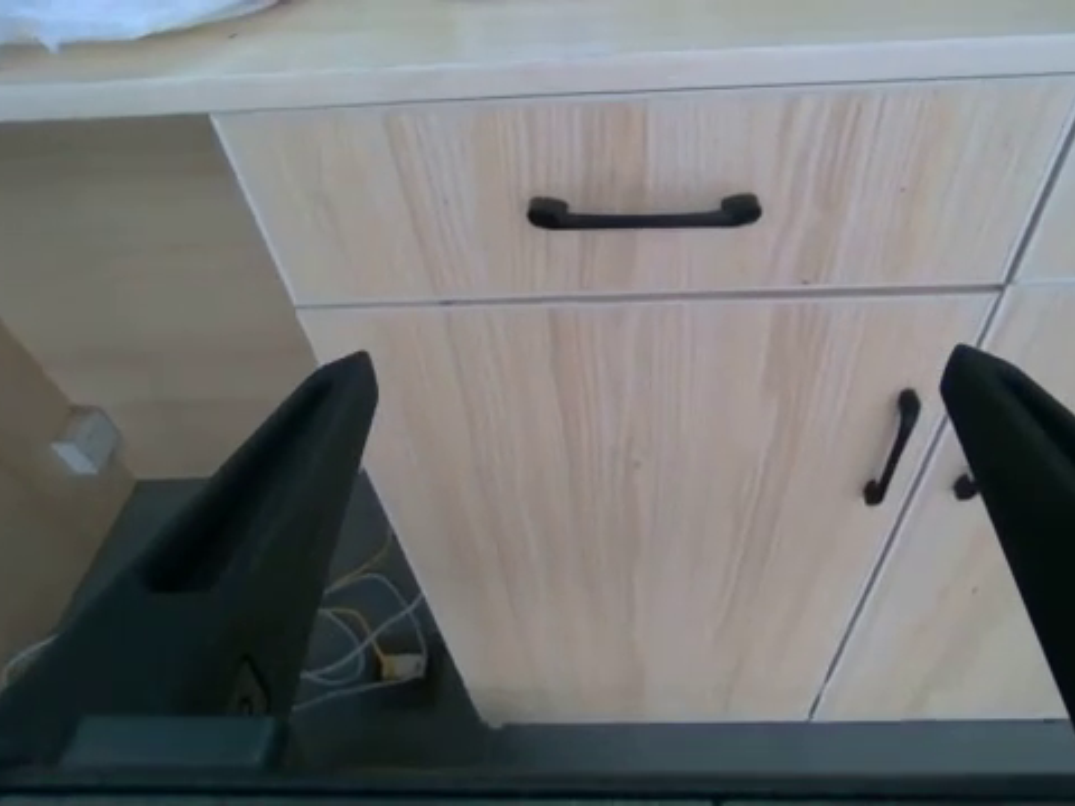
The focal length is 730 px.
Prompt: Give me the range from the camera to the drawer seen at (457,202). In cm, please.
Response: ~42.1 cm.

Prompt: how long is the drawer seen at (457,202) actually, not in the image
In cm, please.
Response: ~45.9 cm.

